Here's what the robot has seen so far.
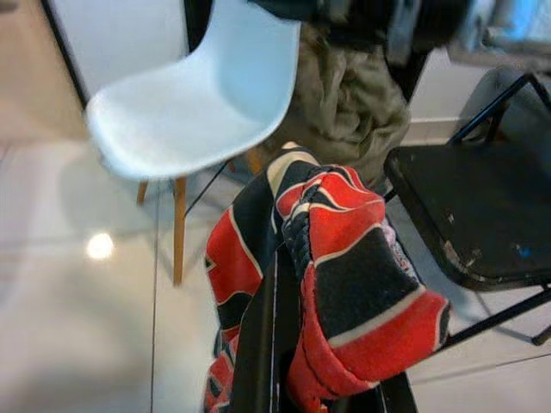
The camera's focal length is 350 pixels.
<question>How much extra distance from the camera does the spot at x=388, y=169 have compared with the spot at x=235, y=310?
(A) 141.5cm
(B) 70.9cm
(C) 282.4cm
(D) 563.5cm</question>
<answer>B</answer>
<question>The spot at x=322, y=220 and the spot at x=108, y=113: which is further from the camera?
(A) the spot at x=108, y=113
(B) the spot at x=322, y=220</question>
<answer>A</answer>
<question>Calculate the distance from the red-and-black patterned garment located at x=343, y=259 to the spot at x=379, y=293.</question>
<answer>0.9cm</answer>
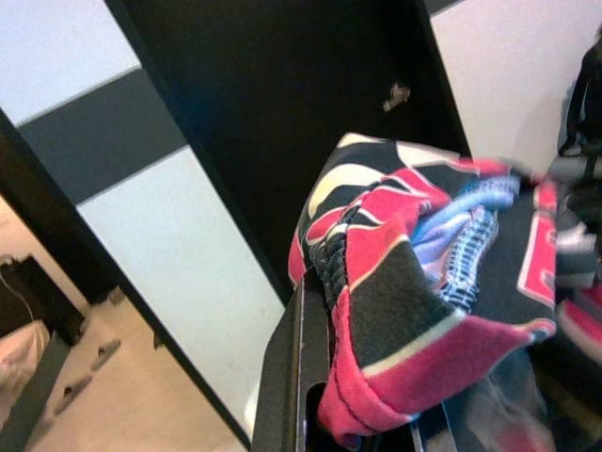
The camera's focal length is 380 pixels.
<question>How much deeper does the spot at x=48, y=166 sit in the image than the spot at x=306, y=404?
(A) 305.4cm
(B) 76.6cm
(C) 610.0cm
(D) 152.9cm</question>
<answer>B</answer>
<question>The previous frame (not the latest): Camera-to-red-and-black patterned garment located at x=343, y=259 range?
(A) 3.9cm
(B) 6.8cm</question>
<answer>B</answer>
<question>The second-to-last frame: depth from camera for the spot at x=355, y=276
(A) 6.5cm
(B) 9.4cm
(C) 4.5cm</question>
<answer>A</answer>
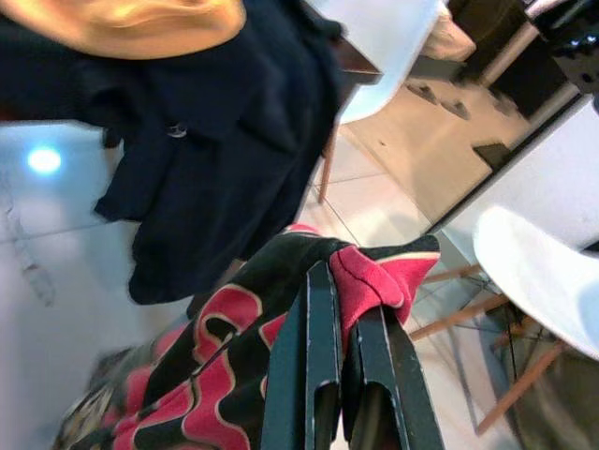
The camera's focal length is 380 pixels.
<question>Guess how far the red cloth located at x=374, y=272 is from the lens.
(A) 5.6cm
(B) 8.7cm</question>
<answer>B</answer>
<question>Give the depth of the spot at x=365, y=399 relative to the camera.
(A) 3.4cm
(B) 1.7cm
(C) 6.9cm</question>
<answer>C</answer>
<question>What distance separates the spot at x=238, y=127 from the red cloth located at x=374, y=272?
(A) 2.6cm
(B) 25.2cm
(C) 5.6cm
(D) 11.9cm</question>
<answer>B</answer>
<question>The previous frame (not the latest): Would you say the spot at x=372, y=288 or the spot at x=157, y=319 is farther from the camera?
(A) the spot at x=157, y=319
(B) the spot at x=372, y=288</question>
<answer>A</answer>
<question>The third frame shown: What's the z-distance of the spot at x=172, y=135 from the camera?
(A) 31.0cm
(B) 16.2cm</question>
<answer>A</answer>
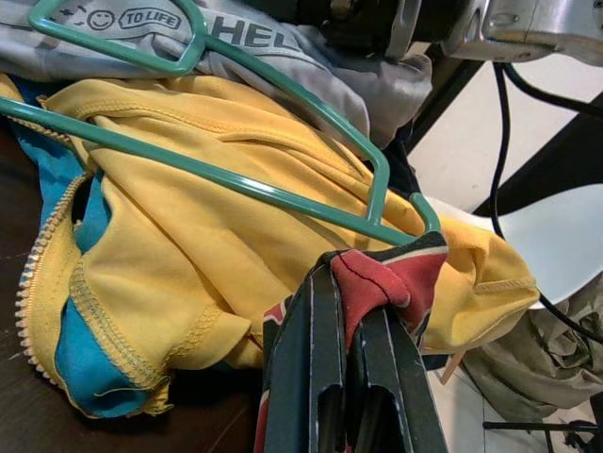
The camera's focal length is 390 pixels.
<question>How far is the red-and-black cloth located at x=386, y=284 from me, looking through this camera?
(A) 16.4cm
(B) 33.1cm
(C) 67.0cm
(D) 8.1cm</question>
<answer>D</answer>
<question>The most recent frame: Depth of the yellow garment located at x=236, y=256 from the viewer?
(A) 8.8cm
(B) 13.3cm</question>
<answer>B</answer>
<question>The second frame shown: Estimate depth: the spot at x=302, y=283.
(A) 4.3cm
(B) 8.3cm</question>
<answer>B</answer>
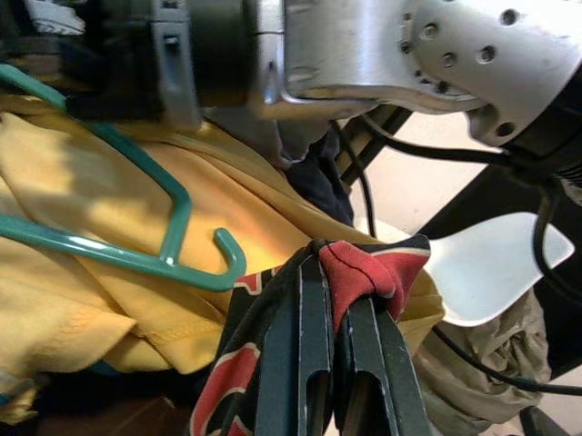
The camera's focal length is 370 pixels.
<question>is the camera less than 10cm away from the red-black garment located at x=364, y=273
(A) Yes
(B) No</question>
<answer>A</answer>
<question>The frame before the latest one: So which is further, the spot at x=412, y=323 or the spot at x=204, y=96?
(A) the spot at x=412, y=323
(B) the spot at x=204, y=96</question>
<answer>B</answer>
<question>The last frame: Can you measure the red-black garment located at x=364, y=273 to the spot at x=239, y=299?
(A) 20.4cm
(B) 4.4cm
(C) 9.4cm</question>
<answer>B</answer>
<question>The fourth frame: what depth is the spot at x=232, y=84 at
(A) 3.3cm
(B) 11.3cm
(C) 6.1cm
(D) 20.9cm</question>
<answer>D</answer>
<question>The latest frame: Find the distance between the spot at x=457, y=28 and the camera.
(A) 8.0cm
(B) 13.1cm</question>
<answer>B</answer>
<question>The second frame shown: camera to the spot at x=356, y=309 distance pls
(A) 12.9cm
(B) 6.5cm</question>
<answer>B</answer>
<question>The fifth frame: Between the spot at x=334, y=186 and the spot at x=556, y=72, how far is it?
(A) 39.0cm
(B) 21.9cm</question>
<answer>B</answer>
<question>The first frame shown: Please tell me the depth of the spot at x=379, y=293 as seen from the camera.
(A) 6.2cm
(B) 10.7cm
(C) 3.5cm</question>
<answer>A</answer>
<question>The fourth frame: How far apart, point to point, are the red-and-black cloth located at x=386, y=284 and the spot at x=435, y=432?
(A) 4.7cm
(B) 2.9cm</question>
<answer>B</answer>
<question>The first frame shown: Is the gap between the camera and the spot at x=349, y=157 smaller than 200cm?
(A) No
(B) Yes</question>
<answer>B</answer>
